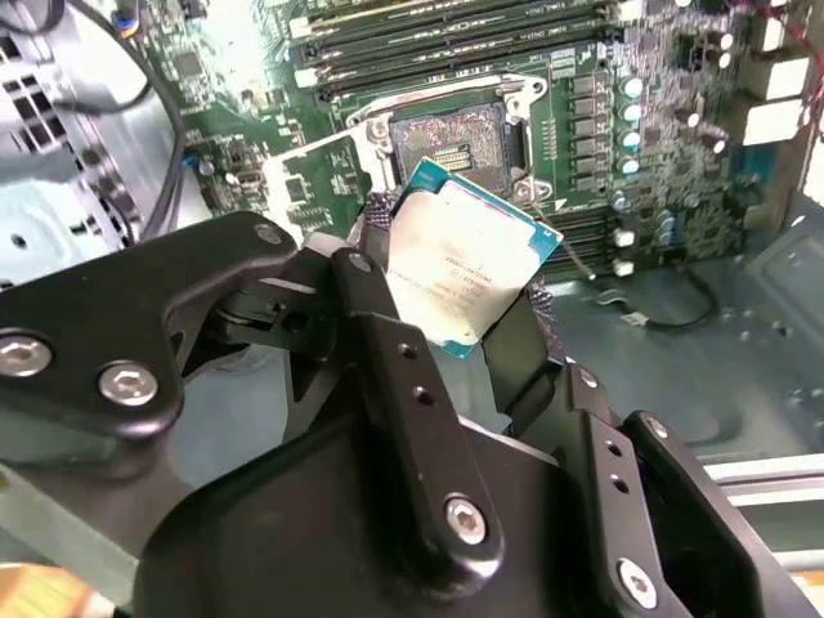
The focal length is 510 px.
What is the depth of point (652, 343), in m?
0.266
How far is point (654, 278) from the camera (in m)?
0.305
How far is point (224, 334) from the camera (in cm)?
10.0
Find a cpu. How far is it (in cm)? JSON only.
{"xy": [470, 264], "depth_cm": 14.4}
